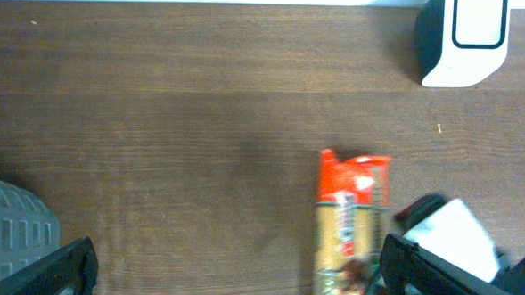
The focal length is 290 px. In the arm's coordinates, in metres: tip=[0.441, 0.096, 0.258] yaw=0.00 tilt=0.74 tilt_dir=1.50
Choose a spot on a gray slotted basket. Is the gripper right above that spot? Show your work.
Gray slotted basket: pixel (6, 225)
Going straight down, the gripper lands at: (226, 237)
Offset right in the image ≈ -0.179 m
Offset up in the image ≈ 0.010 m
Image right, in the arm's axes = (cos(yaw), sin(yaw)) = (cos(0.00), sin(0.00)) = (1.000, 0.000)
Image up, in the arm's axes = (-sin(yaw), cos(yaw)) = (0.000, 1.000)
Move = offset right × image right + offset up × image up = -0.179 × (1.000, 0.000) + 0.010 × (0.000, 1.000) = (-0.179, 0.010) m
Target = tip + move = (0.441, 0.096) + (-0.179, 0.010) = (0.262, 0.106) m
Length of the move = √((-0.179)² + 0.010²) = 0.179 m
Lined up (within 0.02 m)? 0.179 ≥ 0.02, so no
